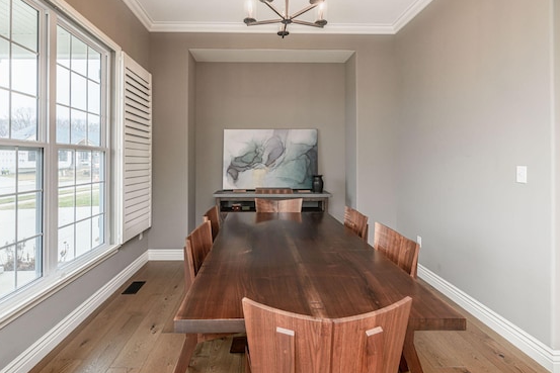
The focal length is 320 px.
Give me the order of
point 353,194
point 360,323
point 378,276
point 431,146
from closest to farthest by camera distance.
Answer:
point 360,323
point 378,276
point 431,146
point 353,194

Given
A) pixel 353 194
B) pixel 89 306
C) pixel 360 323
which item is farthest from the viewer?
pixel 353 194

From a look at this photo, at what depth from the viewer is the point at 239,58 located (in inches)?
167

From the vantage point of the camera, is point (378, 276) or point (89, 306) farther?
point (89, 306)

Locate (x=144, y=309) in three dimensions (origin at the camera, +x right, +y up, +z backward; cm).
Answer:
(-112, -102, -267)

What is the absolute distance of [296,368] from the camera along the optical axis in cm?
81

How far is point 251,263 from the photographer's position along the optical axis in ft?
4.96

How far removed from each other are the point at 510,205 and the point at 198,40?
3.62m

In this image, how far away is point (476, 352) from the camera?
211 centimetres

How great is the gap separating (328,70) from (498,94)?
2.56m

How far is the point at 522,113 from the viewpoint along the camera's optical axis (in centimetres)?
209

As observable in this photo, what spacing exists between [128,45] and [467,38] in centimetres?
317

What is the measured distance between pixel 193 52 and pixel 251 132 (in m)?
1.26

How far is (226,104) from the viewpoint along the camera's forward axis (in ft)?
14.6

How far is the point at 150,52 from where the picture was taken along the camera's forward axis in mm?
3855

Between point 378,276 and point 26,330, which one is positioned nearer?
point 378,276

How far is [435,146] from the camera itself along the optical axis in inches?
122

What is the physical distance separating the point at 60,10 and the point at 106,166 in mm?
1323

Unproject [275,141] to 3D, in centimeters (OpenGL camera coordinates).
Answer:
(-6, 64, -444)

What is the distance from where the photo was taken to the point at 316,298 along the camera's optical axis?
1.13 m

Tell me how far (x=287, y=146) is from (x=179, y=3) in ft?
6.96

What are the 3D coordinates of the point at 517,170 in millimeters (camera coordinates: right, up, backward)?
(1582, 111, -2136)

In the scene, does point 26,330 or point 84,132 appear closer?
point 26,330
